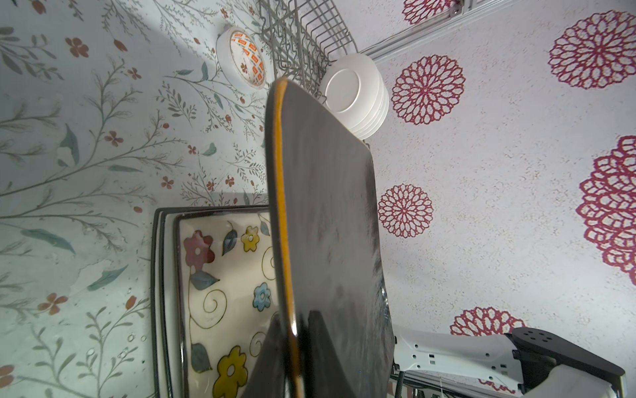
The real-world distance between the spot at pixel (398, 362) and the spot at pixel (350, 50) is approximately 86.2 centimeters.
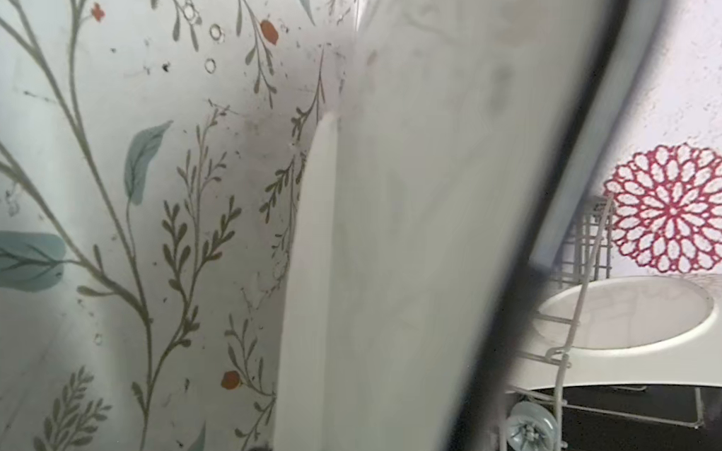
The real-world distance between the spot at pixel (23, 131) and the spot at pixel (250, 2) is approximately 10.0 centimeters.
